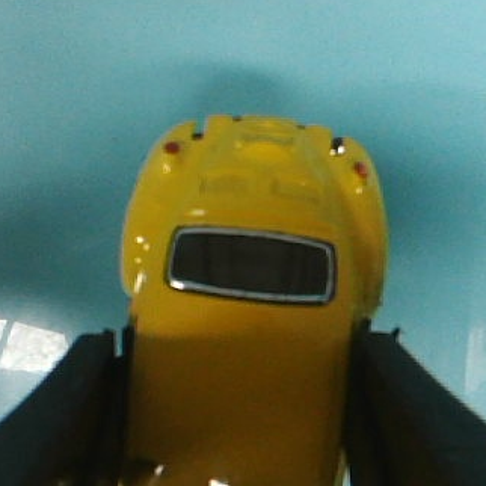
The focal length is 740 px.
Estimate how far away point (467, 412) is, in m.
0.091
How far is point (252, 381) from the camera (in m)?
0.110
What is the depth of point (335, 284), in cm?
11.3
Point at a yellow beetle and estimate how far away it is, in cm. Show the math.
Pixel: (254, 242)
Edge pixels: (133, 358), (344, 374)
Span in pixels = √((344 − 133)² + (374 − 358)²) = 212 px
Physical span ≈ 3.2 cm
Distance = focal length × physical span / span in pixels = 740 × 3.2 / 212 = 11.2 cm
